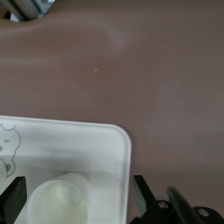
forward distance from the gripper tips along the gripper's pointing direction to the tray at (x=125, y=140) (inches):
4.6
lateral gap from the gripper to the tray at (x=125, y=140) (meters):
0.065 right
